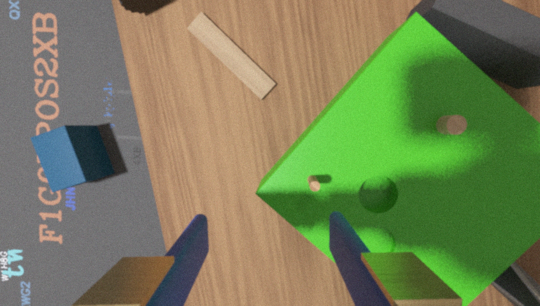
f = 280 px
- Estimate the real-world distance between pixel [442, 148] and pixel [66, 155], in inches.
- Approximately 9.9 inches
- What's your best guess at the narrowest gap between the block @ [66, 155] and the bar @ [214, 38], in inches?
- Approximately 4.3 inches
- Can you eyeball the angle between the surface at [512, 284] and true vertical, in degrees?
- Approximately 0°
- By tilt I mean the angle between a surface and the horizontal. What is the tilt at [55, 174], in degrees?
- Approximately 0°
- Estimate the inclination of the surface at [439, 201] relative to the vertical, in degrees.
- Approximately 90°
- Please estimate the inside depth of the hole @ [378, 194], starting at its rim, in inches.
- Approximately 0.4 inches
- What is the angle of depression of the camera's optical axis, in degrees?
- Approximately 83°
